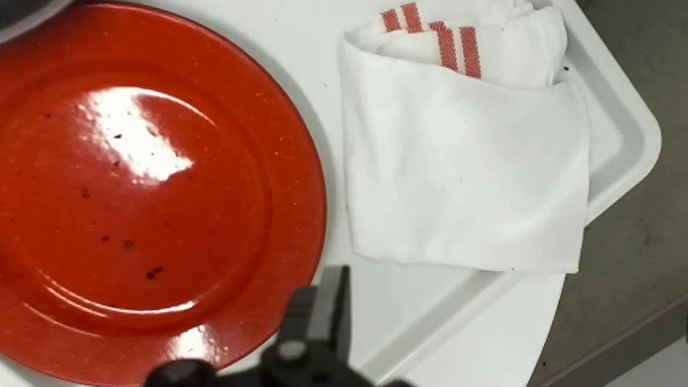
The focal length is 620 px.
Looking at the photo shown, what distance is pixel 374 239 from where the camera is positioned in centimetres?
43.6

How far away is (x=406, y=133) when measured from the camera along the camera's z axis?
0.413 metres

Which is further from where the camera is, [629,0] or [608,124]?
[629,0]

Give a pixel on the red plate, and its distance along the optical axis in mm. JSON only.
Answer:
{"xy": [139, 204], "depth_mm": 427}

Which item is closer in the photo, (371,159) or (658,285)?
(371,159)

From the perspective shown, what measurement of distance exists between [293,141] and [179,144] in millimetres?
75

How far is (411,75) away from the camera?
1.311 ft

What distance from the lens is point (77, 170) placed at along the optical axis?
0.419 m

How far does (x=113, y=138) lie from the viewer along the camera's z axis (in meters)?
0.414

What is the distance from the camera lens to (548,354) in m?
1.336

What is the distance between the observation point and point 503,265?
436 millimetres

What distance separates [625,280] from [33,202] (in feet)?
3.998

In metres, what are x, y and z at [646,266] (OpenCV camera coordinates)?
(0.664, 0.160, 1.304)

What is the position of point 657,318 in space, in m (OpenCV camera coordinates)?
(0.707, 0.280, 1.328)

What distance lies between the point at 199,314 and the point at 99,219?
0.304 ft

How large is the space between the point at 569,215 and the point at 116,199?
308 millimetres

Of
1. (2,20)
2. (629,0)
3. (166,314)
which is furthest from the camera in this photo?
(629,0)

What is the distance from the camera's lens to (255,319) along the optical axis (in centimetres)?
44.0
